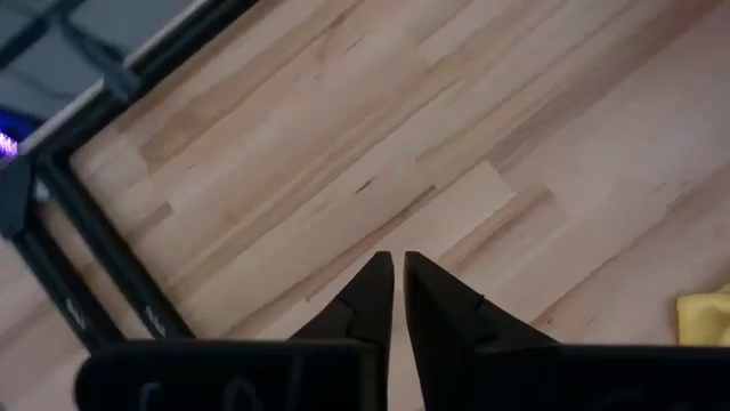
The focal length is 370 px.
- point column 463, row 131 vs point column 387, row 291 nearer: Point column 387, row 291
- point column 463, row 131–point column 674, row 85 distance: 0.190 m
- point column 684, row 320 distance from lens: 0.304 m
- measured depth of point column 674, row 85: 0.324 m
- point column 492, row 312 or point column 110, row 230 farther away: Point column 110, row 230
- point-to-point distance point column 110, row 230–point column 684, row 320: 0.510 m
